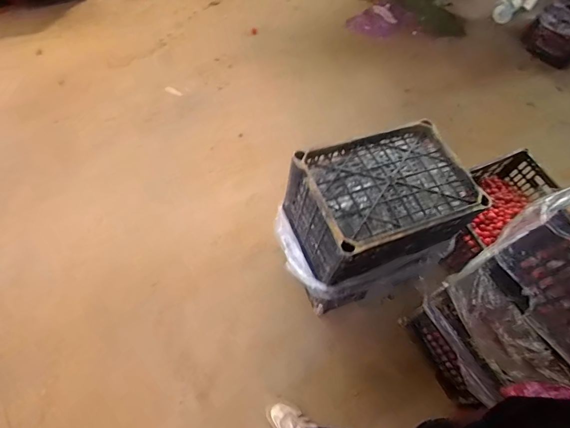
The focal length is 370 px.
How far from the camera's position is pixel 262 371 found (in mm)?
1213

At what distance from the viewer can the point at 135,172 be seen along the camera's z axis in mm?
1572

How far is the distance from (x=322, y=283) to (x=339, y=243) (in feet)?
0.710

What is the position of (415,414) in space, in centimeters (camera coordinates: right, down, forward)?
(42.6, 65.5, 120.2)

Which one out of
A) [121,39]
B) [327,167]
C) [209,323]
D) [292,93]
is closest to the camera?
[327,167]

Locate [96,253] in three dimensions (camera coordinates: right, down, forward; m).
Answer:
(-0.696, 0.146, 1.357)

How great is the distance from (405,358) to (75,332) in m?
1.129

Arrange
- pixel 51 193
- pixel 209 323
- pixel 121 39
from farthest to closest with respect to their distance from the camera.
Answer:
1. pixel 121 39
2. pixel 51 193
3. pixel 209 323

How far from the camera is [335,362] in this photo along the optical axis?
1283mm

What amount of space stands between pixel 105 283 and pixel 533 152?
6.490 feet

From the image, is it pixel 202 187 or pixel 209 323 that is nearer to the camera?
pixel 209 323

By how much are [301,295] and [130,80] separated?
1346mm

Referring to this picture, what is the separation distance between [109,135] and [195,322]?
0.938m

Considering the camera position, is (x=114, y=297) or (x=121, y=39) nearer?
(x=114, y=297)

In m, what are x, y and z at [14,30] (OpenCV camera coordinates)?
(-1.391, -0.944, 1.891)

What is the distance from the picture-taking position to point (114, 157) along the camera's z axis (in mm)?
1583

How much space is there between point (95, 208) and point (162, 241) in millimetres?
301

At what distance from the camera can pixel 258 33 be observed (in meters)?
2.033

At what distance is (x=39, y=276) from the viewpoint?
4.285ft

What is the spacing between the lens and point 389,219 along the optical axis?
94.5 centimetres

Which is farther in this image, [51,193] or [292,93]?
[292,93]

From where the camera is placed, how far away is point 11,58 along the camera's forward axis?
180.5 centimetres

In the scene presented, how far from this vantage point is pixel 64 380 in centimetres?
116.6
